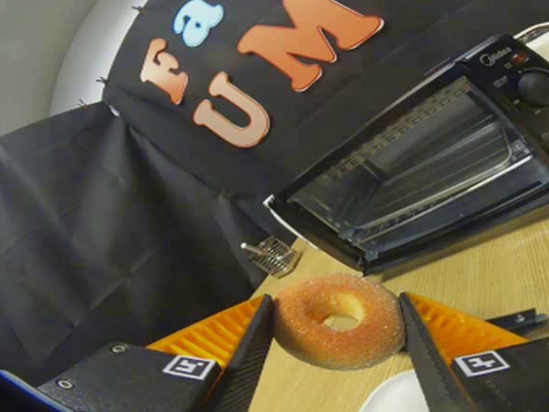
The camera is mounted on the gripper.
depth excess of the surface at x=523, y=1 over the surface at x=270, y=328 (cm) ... 23.6
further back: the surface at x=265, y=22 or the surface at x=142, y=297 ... surface at x=142, y=297
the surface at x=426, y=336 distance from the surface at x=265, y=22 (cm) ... 92.3
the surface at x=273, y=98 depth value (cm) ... 89.0
